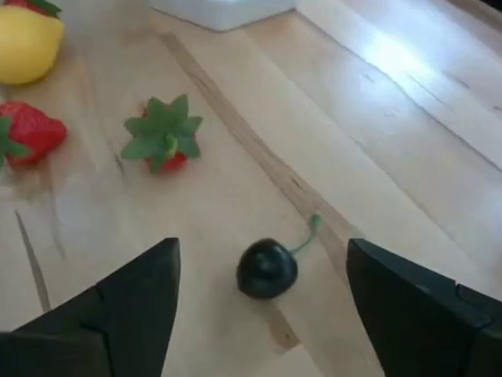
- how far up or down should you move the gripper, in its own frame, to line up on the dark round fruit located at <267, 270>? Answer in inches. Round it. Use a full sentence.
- The TCP, moving up or down in the end effector's frame to center on the dark round fruit located at <267, 270>, needs to go 1 inch down.
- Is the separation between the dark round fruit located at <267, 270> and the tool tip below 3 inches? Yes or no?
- yes
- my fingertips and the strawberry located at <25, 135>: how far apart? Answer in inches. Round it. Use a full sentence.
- From the end effector fingertips to the strawberry located at <25, 135> it is 6 inches.
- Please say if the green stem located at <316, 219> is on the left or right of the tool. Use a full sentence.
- To line up with the green stem located at <316, 219>, the gripper must shift right.
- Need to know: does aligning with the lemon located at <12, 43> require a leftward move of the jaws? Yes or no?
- yes
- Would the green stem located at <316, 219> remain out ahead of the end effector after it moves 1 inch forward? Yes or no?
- yes
